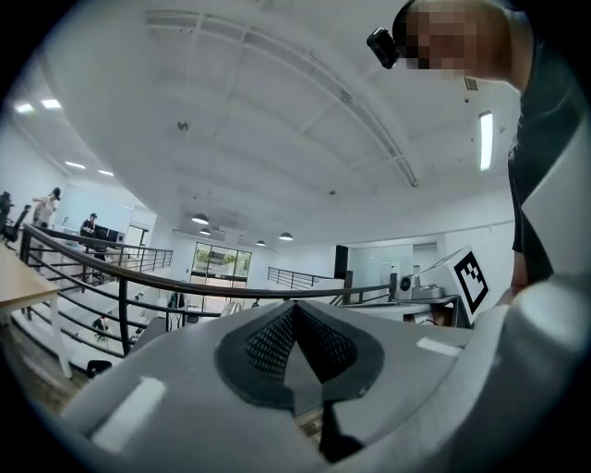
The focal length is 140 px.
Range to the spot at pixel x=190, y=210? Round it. approximately 5.7 metres
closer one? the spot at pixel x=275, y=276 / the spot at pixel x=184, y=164 the spot at pixel x=184, y=164
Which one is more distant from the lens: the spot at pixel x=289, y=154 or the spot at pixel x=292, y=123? the spot at pixel x=289, y=154
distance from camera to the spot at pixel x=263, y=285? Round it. approximately 6.5 metres
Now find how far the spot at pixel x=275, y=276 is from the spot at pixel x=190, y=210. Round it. approximately 5.2 metres
